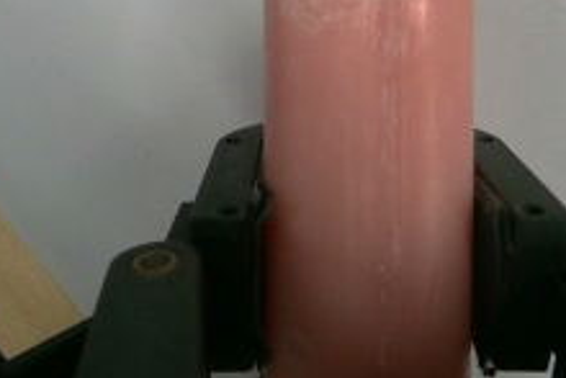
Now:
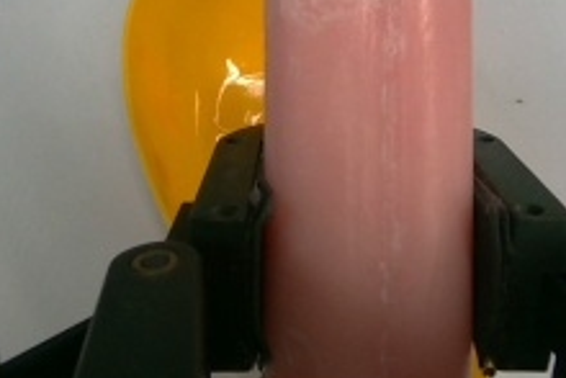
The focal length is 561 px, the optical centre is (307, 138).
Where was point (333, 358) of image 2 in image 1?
moved
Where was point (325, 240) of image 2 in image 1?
moved
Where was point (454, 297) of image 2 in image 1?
moved
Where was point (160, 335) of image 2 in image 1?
on the gripper
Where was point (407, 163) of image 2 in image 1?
moved
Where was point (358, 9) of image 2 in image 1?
moved
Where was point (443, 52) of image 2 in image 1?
moved
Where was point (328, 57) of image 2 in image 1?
moved
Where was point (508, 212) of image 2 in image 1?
on the gripper
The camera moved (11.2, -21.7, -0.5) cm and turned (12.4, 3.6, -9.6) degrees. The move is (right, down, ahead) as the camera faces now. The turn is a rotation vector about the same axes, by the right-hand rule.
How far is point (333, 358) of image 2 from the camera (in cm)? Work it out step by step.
Same point in image 1: it moved, so can't triangulate
Depth ≈ 7.7 cm
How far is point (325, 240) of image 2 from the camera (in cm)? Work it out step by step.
Same point in image 1: it moved, so can't triangulate
Depth ≈ 7.6 cm
